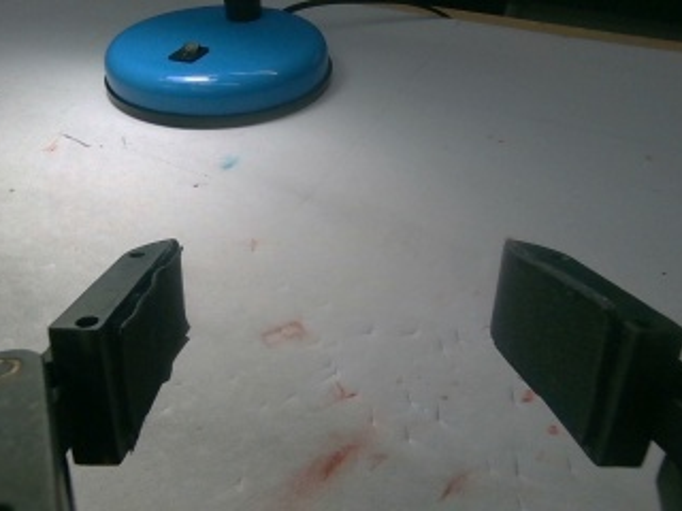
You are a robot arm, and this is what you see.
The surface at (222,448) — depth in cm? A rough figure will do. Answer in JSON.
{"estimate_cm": 12}
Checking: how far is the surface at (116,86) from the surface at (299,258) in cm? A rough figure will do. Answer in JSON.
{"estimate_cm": 17}
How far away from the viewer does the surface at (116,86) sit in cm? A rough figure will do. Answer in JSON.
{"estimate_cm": 25}
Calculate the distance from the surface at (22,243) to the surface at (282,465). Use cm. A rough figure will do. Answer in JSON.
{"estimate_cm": 14}
